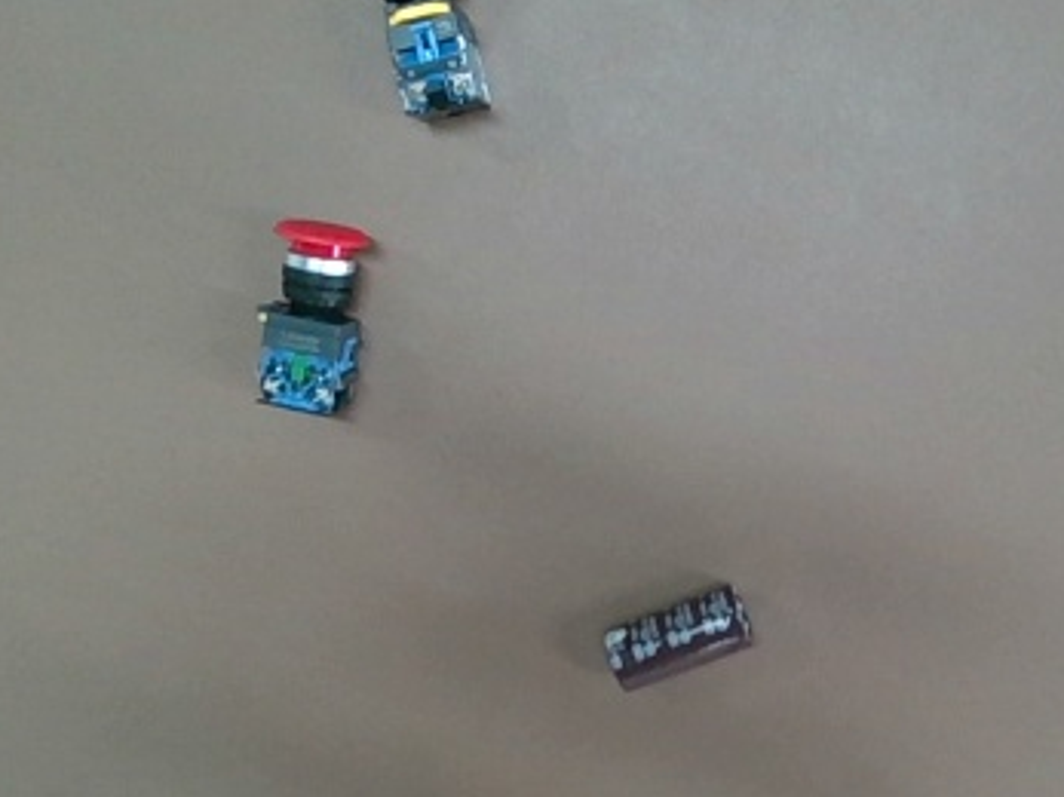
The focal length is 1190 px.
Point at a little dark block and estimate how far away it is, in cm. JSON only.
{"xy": [697, 629], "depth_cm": 52.0}
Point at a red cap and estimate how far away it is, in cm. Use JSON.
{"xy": [323, 240], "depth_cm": 48.2}
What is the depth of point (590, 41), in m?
0.49
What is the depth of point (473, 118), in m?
0.50
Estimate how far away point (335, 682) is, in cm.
55.8
